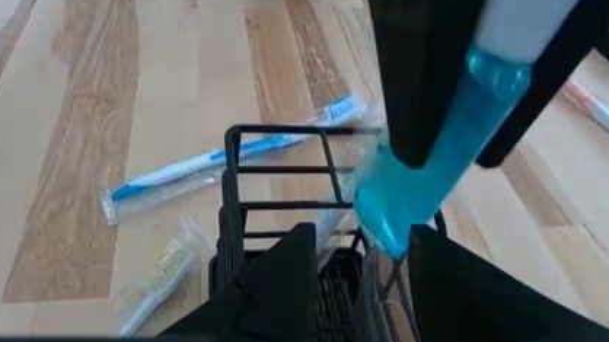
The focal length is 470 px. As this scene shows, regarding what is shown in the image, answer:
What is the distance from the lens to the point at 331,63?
413mm

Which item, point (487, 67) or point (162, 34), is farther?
point (162, 34)

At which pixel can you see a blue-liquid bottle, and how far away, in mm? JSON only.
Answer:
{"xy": [449, 130], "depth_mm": 115}

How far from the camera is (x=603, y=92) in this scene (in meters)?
0.458

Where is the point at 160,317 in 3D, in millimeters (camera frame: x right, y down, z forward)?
(-68, 70, 228)

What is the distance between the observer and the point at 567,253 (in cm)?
29.9

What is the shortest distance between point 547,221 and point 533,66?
0.242 m

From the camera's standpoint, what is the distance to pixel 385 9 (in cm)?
10.7

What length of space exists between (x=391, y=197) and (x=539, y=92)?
0.155ft

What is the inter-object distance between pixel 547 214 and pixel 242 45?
276mm

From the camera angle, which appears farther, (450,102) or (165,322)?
(165,322)

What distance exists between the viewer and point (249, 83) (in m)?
0.372

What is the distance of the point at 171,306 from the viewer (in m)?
0.233

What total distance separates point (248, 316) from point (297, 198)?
232mm

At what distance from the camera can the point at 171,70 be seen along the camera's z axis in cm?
36.8

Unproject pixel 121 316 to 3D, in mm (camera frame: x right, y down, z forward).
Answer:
(-85, 68, 225)

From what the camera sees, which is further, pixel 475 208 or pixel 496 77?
pixel 475 208

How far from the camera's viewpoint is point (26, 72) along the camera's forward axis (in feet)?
1.114
